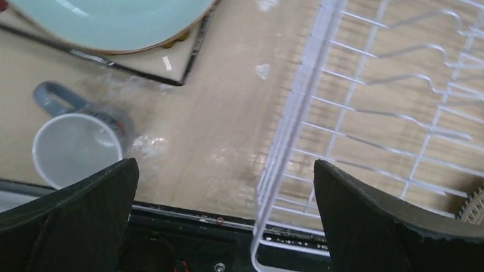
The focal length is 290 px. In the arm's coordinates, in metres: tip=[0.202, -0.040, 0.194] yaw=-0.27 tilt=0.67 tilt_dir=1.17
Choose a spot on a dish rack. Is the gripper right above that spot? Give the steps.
Dish rack: at (398, 107)
Going straight down, the gripper lands at: (214, 107)
Error right in the picture: about 0.220 m
Error up in the picture: about 0.000 m
Picture right, in the arm's axes = (cos(yaw), sin(yaw)) = (cos(-0.27), sin(-0.27)) = (0.964, -0.267)
Picture up, in the arm's axes = (-sin(yaw), cos(yaw)) = (0.267, 0.964)
Move = error right * picture right + error up * picture up = 0.220 * (0.964, -0.267) + 0.000 * (0.267, 0.964) = (0.212, -0.059) m
Target = tip + move = (0.202, -0.040) + (0.212, -0.059) = (0.414, -0.099) m
Length of the move = sqrt(0.212^2 + (-0.059)^2) = 0.220 m
Lined up (within 0.02 m)? 0.220 >= 0.02, so no
